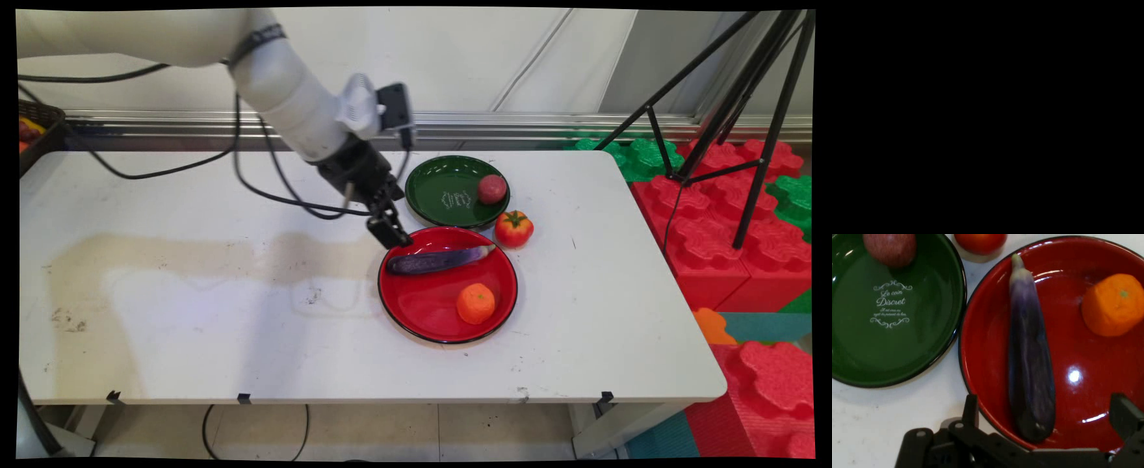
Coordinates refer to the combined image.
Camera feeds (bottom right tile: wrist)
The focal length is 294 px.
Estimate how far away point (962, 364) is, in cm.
33.3
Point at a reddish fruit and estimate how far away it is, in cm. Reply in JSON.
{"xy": [889, 248], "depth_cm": 35.0}
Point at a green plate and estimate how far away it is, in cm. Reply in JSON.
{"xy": [890, 351], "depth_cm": 38.4}
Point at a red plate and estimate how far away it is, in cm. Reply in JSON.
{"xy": [988, 356], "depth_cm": 36.4}
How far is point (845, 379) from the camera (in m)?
0.354
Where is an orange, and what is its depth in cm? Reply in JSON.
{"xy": [1114, 305], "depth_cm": 31.1}
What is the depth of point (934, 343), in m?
0.378
